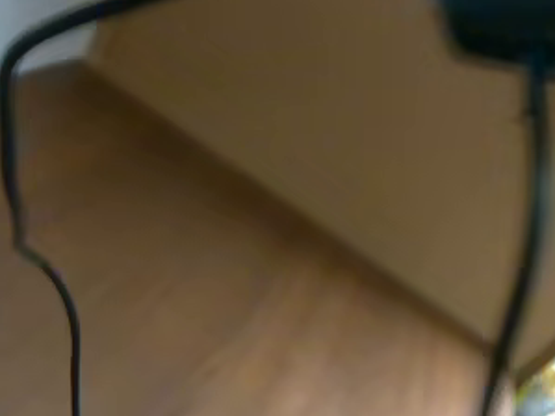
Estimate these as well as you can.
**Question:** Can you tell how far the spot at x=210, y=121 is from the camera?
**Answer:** 92.7cm.

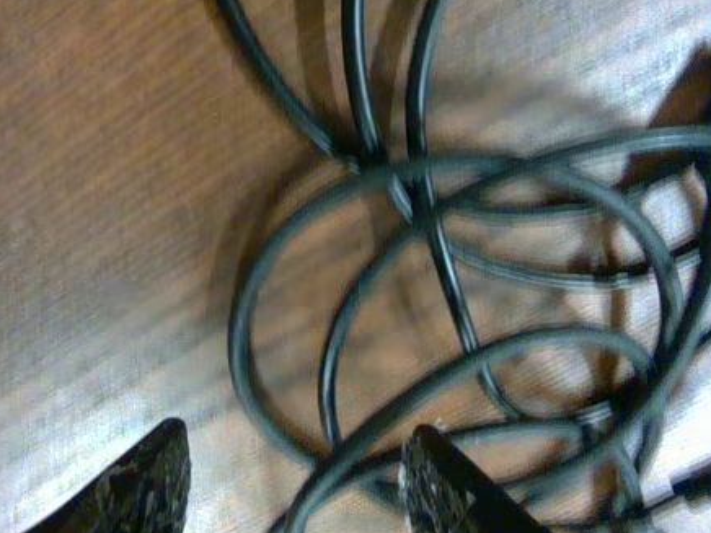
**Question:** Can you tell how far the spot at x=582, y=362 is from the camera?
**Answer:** 13.3cm.

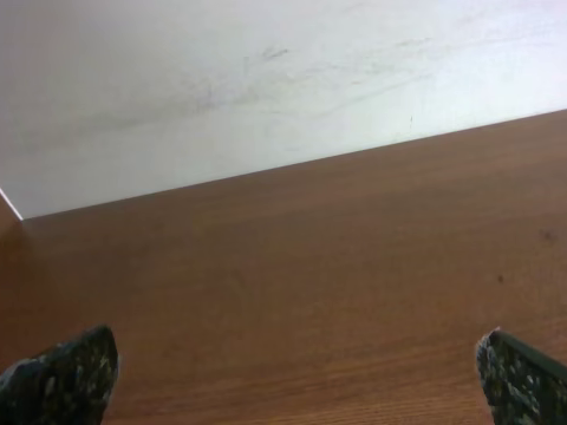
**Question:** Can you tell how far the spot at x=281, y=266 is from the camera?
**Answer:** 40.8cm.

